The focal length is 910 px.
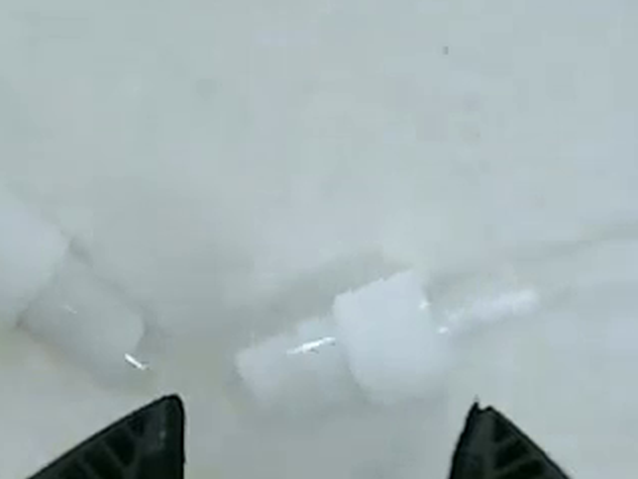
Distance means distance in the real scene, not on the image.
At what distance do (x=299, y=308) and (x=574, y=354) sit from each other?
58 mm

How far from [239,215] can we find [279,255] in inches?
0.45

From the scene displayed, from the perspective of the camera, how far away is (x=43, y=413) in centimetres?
19.3

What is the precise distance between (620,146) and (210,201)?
0.076 metres

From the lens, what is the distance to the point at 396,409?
195mm

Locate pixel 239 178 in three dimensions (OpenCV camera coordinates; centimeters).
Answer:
(-1.5, -1.1, 17.4)

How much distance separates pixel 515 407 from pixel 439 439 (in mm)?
18

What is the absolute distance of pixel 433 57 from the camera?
16.9cm

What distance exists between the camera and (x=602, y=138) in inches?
6.92

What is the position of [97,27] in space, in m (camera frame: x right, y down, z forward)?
(-0.039, -0.037, 0.164)

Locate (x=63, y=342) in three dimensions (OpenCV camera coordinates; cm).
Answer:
(-5.4, 2.1, 18.7)

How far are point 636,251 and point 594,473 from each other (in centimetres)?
5.3

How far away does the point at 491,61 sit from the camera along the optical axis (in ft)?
0.557

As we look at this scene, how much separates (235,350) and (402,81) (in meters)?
0.064

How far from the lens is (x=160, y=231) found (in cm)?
17.7

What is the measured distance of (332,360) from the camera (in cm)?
19.0

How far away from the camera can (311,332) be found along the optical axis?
0.186 metres

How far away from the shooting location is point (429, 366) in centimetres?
18.8
